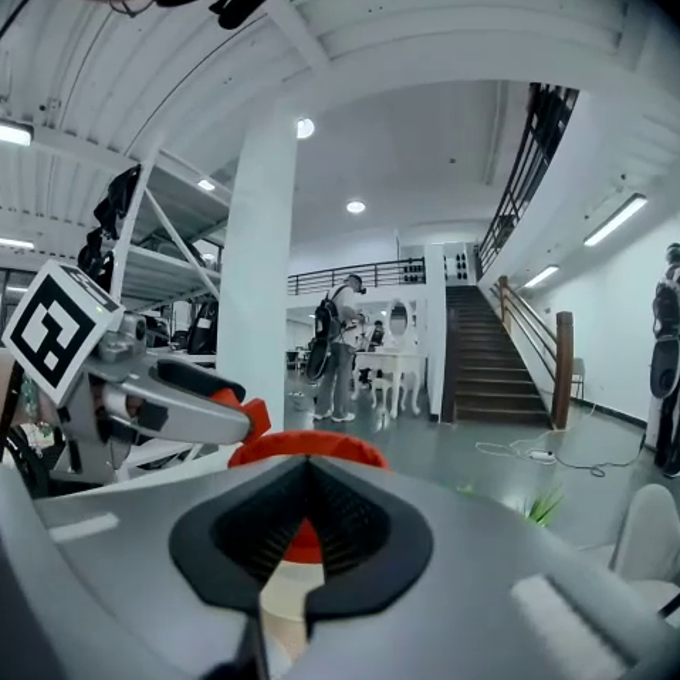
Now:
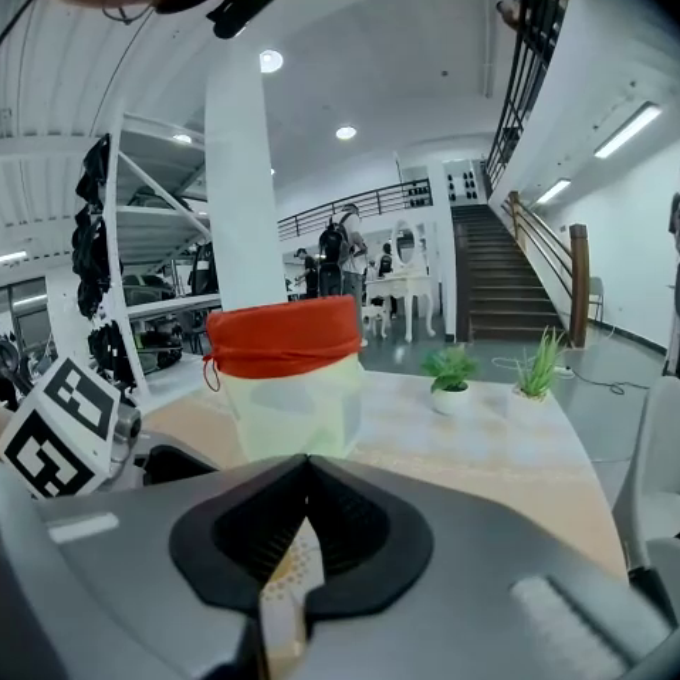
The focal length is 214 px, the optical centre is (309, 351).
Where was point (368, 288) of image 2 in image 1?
[358, 359]
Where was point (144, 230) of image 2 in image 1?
[151, 272]
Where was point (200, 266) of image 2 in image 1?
[202, 323]
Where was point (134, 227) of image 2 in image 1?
[142, 267]
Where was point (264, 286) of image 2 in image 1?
[264, 359]
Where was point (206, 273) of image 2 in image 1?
[206, 332]
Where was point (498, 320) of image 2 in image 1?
[483, 401]
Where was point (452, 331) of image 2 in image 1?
[436, 411]
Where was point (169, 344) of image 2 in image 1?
hidden
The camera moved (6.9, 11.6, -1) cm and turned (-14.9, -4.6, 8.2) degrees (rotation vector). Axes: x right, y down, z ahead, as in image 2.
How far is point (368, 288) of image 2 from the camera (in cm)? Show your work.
In image 1: (358, 359)
Lens distortion: small
Without the rotation = (358, 359) rotated by (14.9, 4.6, -8.2) degrees = (375, 293)
Disparity in x = 375 - 368 = 7 px, too small to triangulate
Depth by eye ≈ 304.5 cm
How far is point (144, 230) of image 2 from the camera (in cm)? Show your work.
In image 1: (151, 272)
Lens distortion: too large to triangulate
Depth by eye ≈ 86.4 cm
